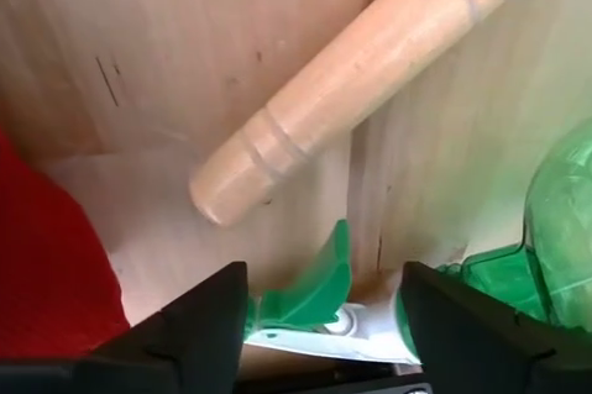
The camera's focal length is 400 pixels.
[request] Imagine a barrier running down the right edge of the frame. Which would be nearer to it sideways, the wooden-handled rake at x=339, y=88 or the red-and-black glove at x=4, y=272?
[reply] The wooden-handled rake.
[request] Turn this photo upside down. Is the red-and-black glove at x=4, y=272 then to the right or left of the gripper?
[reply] Right.
